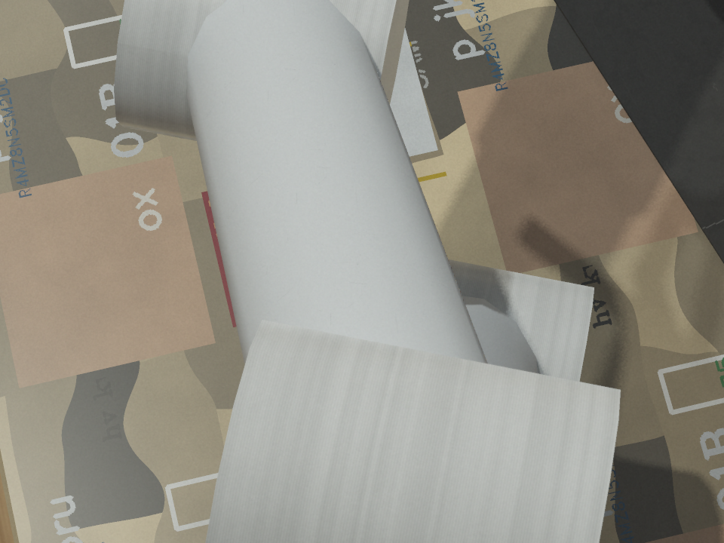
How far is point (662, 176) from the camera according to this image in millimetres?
990

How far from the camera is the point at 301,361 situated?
515 mm

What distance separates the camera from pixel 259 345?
518 millimetres

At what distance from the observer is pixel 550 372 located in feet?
2.532

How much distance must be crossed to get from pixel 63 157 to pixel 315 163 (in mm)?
385

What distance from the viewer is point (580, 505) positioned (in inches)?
19.65

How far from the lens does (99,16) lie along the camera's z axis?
1.010 metres

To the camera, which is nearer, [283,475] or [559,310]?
[283,475]

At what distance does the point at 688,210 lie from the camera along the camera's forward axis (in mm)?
985

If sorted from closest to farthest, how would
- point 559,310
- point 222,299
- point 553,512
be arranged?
point 553,512, point 559,310, point 222,299

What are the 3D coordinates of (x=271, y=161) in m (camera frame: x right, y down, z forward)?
(-0.023, -0.028, 0.631)

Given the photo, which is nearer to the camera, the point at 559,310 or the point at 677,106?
the point at 559,310

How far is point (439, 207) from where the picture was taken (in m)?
0.985

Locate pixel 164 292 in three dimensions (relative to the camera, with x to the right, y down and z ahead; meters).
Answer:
(-0.078, 0.008, 0.974)

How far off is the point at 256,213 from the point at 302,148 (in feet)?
0.082

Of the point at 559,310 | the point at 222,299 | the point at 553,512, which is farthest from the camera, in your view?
the point at 222,299

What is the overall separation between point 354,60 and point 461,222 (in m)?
0.300

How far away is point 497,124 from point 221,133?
0.343 metres

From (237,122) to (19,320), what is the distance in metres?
0.332

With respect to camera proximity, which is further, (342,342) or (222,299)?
(222,299)

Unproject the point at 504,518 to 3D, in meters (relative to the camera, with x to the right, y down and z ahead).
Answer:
(0.029, 0.050, 0.498)

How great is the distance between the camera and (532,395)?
516mm
